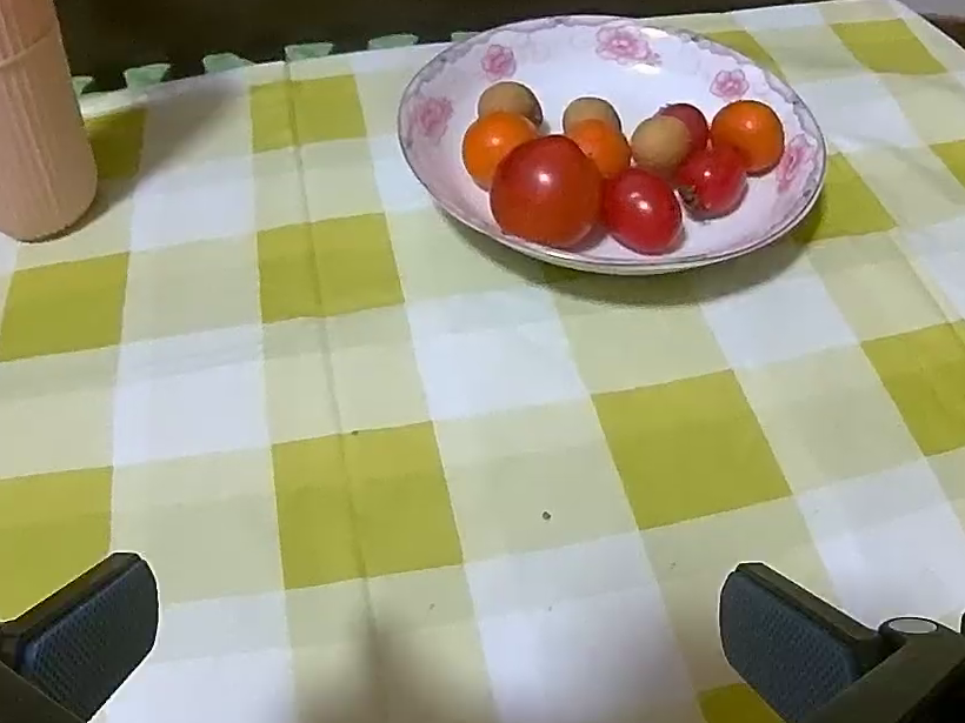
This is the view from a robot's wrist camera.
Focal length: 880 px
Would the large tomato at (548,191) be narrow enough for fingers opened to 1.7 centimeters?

no

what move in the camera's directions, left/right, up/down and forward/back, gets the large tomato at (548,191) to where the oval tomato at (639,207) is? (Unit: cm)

right: 3.5 / down: 0.4 / forward: 0.8

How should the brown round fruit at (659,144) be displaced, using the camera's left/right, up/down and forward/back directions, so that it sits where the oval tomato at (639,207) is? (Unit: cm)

left: 1.3 / down: 2.9 / back: 1.6

